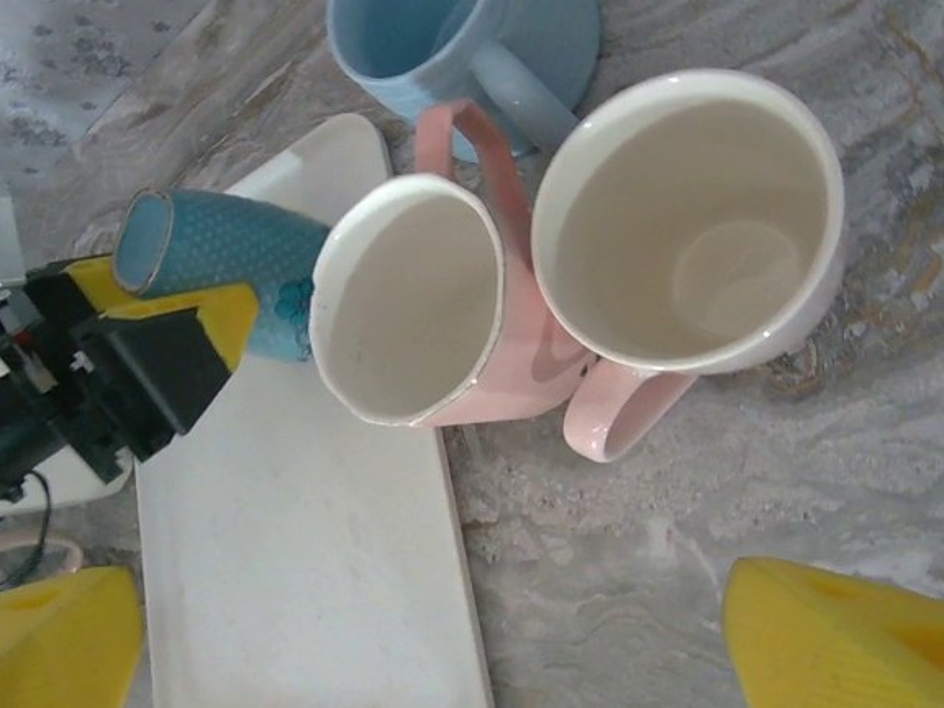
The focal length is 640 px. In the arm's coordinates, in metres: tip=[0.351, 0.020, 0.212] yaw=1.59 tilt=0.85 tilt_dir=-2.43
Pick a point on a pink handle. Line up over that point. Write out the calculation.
Pink handle: at (617, 403)
Spot straight below the gripper: (728, 507)
Offset right in the image ≈ -0.009 m
Offset up in the image ≈ 0.036 m
Image right, in the arm's axes = (cos(yaw), sin(yaw)) = (cos(1.59), sin(1.59)) = (-0.019, 1.000)
Image up, in the arm's axes = (-sin(yaw), cos(yaw)) = (-1.000, -0.019)
Move = offset right * image right + offset up * image up = -0.009 * (-0.019, 1.000) + 0.036 * (-1.000, -0.019) = (-0.036, -0.010) m
New position = tip + move = (0.351, 0.020) + (-0.036, -0.010) = (0.315, 0.010) m
Length of the move = sqrt((-0.036)^2 + (-0.010)^2) = 0.037 m
Lined up already (within 0.02 m)? 0.037 >= 0.02, so no
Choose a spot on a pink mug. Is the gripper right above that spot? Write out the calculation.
Pink mug: at (435, 333)
Spot straight below the gripper: (728, 507)
Offset right in the image ≈ -0.092 m
Offset up in the image ≈ 0.073 m
Image right, in the arm's axes = (cos(yaw), sin(yaw)) = (cos(1.59), sin(1.59)) = (-0.019, 1.000)
Image up, in the arm's axes = (-sin(yaw), cos(yaw)) = (-1.000, -0.019)
Move = offset right * image right + offset up * image up = -0.092 * (-0.019, 1.000) + 0.073 * (-1.000, -0.019) = (-0.071, -0.093) m
New position = tip + move = (0.351, 0.020) + (-0.071, -0.093) = (0.280, -0.073) m
Length of the move = sqrt((-0.071)^2 + (-0.093)^2) = 0.117 m
Lined up (within 0.02 m)? 0.117 >= 0.02, so no
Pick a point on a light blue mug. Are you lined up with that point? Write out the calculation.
Light blue mug: at (187, 240)
Spot straight below the gripper: (728, 507)
Offset right in the image ≈ -0.190 m
Offset up in the image ≈ 0.122 m
Image right, in the arm's axes = (cos(yaw), sin(yaw)) = (cos(1.59), sin(1.59)) = (-0.019, 1.000)
Image up, in the arm's axes = (-sin(yaw), cos(yaw)) = (-1.000, -0.019)
Move = offset right * image right + offset up * image up = -0.190 * (-0.019, 1.000) + 0.122 * (-1.000, -0.019) = (-0.118, -0.192) m
New position = tip + move = (0.351, 0.020) + (-0.118, -0.192) = (0.233, -0.172) m
Length of the move = sqrt((-0.118)^2 + (-0.192)^2) = 0.225 m
Lined up (within 0.02 m)? 0.225 >= 0.02, so no
